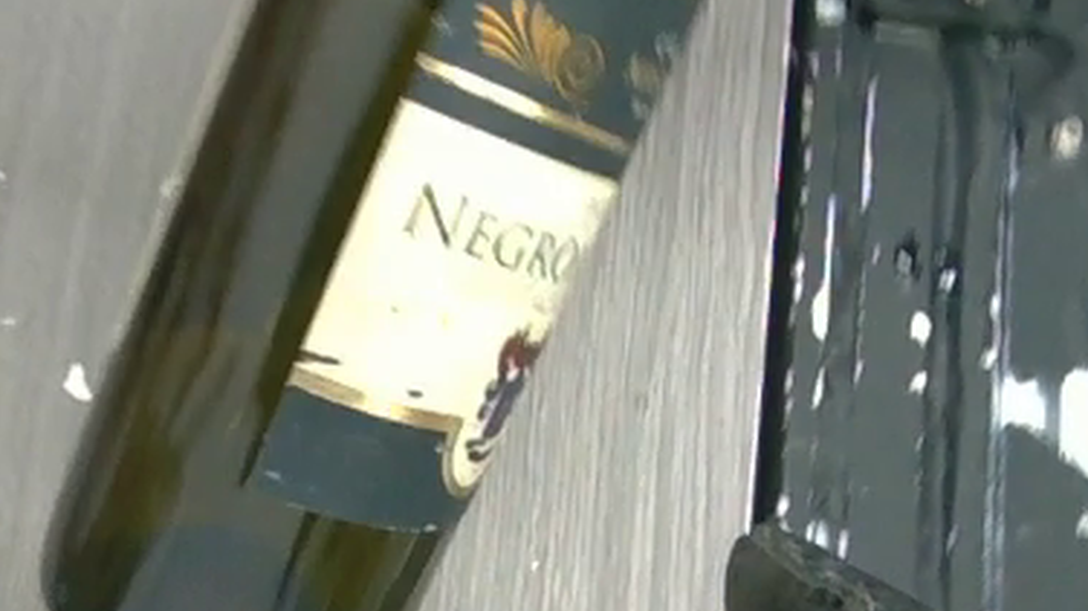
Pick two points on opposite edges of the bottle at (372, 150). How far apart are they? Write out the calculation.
Physical size ≈ 6.7 cm
Edge pixels: (216, 83), (588, 244)
Size in the image = √((588 − 216)² + (244 − 83)²) = 405 px
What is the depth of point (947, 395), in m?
0.35
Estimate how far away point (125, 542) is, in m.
0.22
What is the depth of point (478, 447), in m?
0.22
